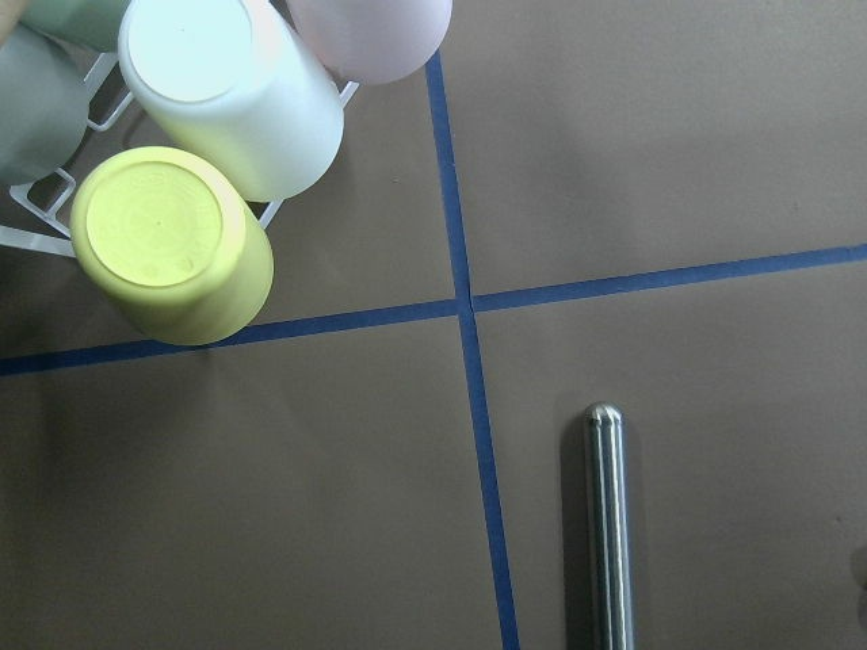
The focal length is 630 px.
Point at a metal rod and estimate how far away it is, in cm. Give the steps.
Position in the image: (603, 419)
Edges: (591, 527), (628, 526)
Size in pixels = √((628 - 591)² + (527 - 526)²) = 37 px
Real size ≈ 2.1 cm
Depth = focal length · real size / size in pixels = 630 · 2.1 / 37 = 35.8 cm
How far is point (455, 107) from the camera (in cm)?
37.5
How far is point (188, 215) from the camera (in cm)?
21.8
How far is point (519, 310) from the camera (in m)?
0.376
